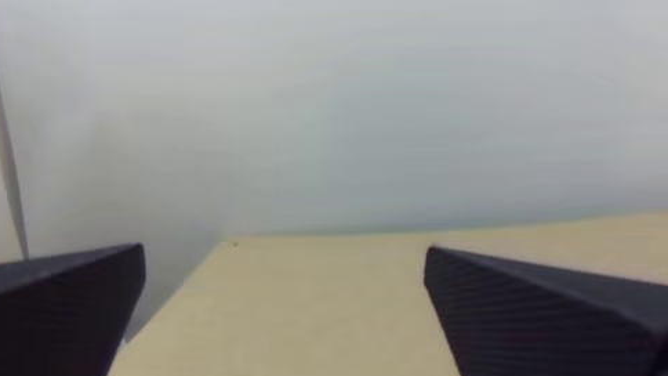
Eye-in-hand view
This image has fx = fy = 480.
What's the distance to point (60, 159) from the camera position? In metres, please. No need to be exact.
Approx. 0.63 m
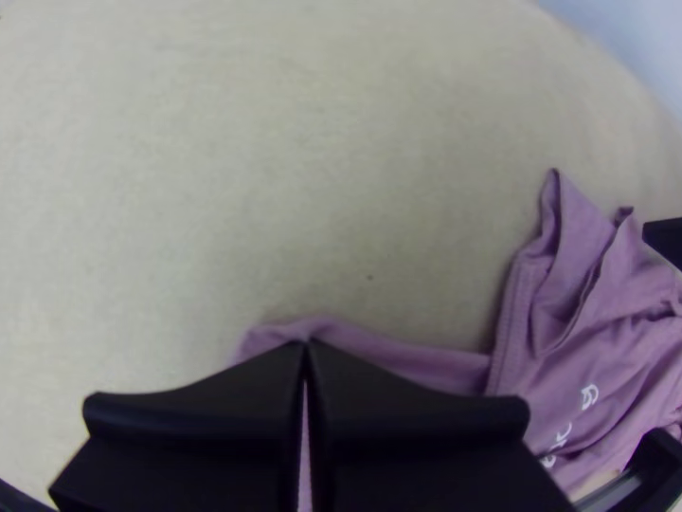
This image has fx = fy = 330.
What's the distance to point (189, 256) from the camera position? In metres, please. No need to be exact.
Approx. 0.13 m
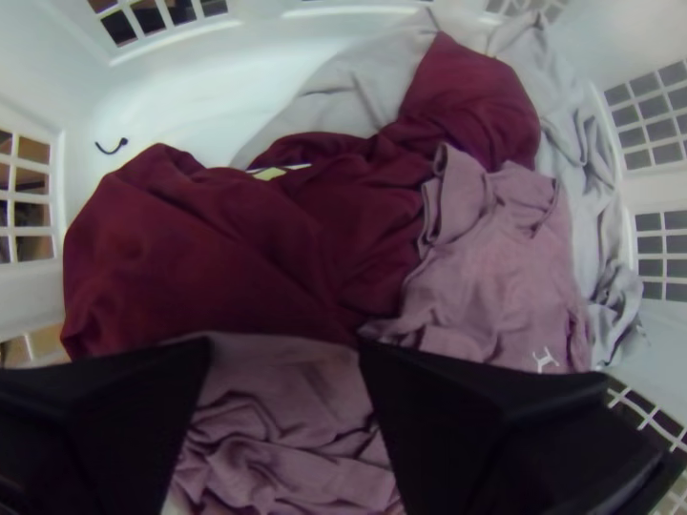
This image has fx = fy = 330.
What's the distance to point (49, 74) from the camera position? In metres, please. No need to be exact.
Approx. 0.11 m
